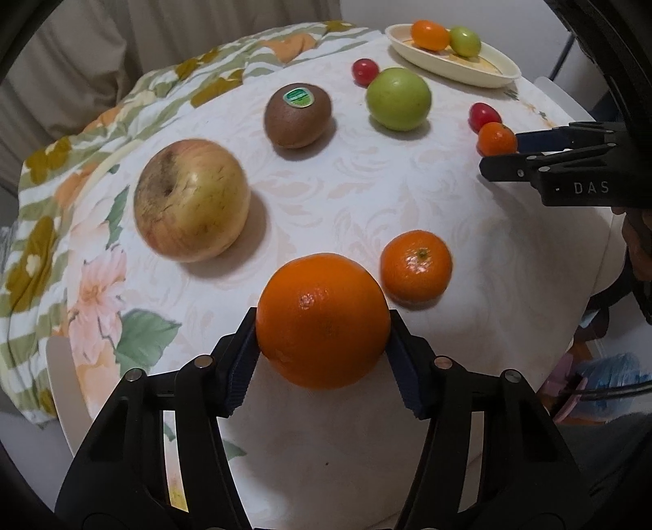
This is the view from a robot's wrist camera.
From the camera's point of view, is the spot at (309, 195) more than 0.3 m away? Answer in JSON. Answer: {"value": false}
Can you tell me whether the spot at (184, 124) or the white tablecloth near (367, 184) is closer to the camera? Answer in JSON. Answer: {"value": "white tablecloth near (367, 184)"}
Depth estimate for the spot at (479, 392), please. [m] Answer in JSON. Answer: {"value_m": 0.060}
Is the separation between the spot at (403, 263) and the camera under 0.062 m? Answer in JSON. Answer: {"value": false}
What's the distance to the spot at (118, 312) from the camera position? [m] Answer in JSON. Answer: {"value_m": 0.136}
